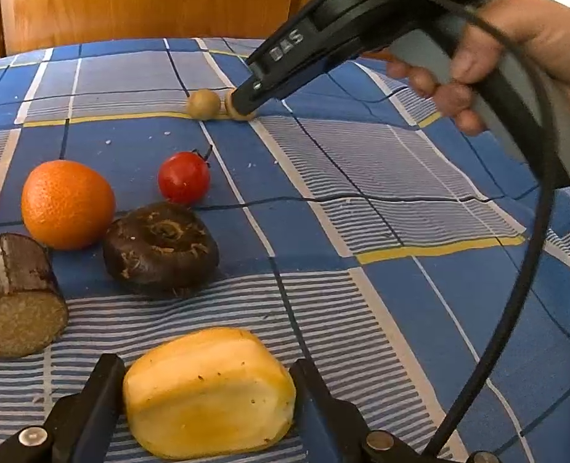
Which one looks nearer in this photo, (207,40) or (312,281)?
(312,281)

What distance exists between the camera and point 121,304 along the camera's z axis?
0.427 ft

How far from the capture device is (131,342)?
0.119 meters

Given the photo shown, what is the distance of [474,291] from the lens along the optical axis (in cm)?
18.9

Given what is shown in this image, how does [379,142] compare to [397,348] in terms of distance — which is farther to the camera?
[379,142]

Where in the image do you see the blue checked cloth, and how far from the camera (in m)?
[424,280], 0.184 m

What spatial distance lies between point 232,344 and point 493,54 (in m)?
0.159

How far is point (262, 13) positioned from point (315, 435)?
1.700 ft

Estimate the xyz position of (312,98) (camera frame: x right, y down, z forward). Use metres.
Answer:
(0.029, -0.123, 0.338)

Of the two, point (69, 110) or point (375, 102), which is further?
point (375, 102)

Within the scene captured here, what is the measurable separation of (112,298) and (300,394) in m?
0.079

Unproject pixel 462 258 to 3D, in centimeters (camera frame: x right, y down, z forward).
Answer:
(10.7, 1.3, 20.9)

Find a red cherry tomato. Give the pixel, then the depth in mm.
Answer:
(184,177), 174 mm

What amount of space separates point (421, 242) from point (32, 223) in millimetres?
196

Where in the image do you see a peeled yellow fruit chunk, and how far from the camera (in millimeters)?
(209, 394), 91 millimeters

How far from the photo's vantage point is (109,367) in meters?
0.093

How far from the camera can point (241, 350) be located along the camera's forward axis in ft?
0.318

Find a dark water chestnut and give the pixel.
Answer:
(161,249)

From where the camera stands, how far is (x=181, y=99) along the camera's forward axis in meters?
0.280

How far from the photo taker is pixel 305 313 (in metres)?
0.150

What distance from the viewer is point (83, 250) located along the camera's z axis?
14.4 cm
